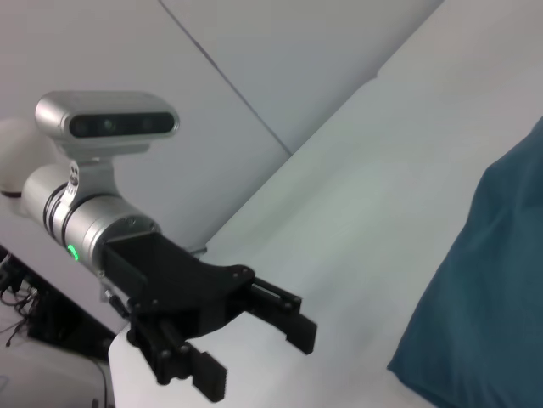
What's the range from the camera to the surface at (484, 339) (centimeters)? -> Depth: 33.6 cm.
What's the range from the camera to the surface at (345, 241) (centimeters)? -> Depth: 53.2 cm.
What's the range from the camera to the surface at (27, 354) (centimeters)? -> Depth: 168.7 cm.
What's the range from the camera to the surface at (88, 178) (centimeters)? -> Depth: 36.1 cm.
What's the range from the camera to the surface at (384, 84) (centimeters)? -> Depth: 76.8 cm.
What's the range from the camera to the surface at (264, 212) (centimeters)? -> Depth: 73.7 cm.
